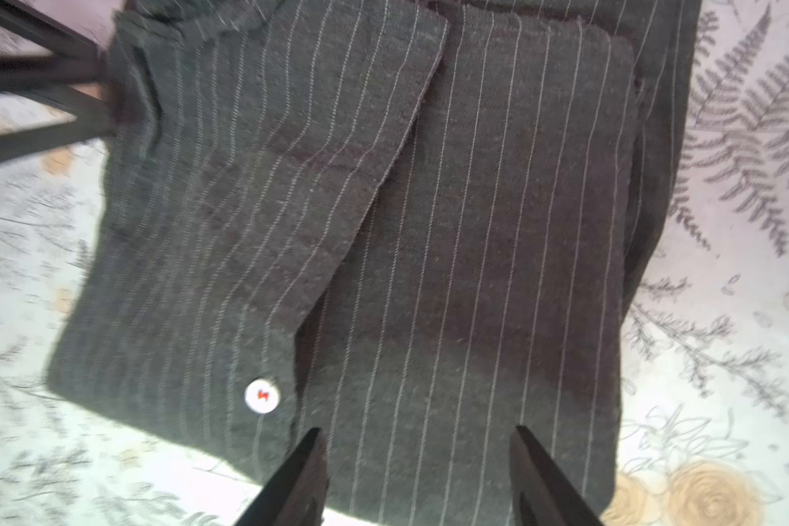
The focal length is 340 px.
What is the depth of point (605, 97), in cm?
14.8
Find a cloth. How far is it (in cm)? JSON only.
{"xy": [456, 339], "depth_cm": 14.7}
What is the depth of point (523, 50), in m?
0.146
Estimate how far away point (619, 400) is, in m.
0.146
